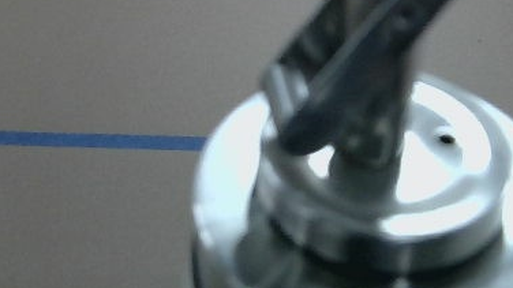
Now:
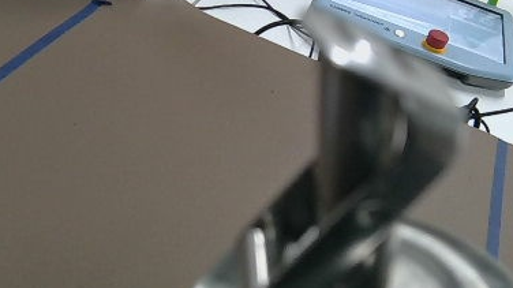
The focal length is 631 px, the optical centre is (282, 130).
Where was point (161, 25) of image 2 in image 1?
out of view
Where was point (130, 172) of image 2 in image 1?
out of view
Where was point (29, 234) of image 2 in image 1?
out of view
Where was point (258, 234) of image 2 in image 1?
moved
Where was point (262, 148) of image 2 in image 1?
out of view
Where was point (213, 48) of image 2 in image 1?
out of view
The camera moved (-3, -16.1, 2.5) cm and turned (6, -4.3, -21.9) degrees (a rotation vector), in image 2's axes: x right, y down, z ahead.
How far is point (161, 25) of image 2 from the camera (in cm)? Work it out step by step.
Match in image 1: out of view, so can't triangulate
Depth ~ 59.0 cm
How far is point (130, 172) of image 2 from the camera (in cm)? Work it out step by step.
Match in image 1: out of view, so can't triangulate
Depth ~ 44.3 cm
